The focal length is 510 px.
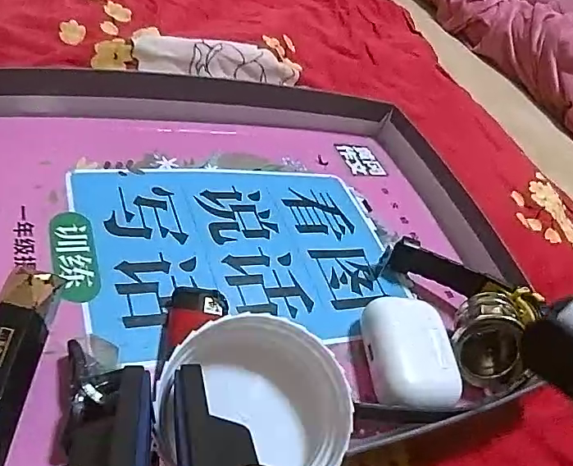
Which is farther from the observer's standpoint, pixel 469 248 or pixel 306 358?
pixel 469 248

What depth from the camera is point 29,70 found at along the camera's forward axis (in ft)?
0.79

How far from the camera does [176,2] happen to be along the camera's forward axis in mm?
423

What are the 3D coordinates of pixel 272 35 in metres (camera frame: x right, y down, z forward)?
(-0.006, -0.181, 0.441)

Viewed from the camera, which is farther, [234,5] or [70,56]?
[234,5]

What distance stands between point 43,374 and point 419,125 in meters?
0.38

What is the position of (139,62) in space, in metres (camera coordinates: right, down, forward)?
(-0.100, -0.122, 0.333)

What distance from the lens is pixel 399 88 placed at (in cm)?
47.7

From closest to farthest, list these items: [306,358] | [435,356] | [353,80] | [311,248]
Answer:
[306,358] < [435,356] < [311,248] < [353,80]

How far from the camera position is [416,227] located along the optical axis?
31.4cm

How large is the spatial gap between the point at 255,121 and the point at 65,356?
20.7 centimetres

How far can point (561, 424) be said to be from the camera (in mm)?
249

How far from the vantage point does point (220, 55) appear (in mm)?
361

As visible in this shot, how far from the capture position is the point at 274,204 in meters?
0.28

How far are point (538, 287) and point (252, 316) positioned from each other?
0.29 meters

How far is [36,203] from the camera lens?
8.41 inches

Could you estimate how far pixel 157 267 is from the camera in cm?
21.5

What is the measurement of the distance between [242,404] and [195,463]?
4.3 centimetres

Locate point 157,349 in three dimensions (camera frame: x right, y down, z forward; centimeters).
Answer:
(-4.9, 4.6, 18.7)

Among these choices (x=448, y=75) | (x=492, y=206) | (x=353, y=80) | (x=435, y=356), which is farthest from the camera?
(x=448, y=75)

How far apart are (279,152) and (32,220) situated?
0.528 ft

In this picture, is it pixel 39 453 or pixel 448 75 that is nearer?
pixel 39 453

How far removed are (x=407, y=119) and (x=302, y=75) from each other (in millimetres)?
115
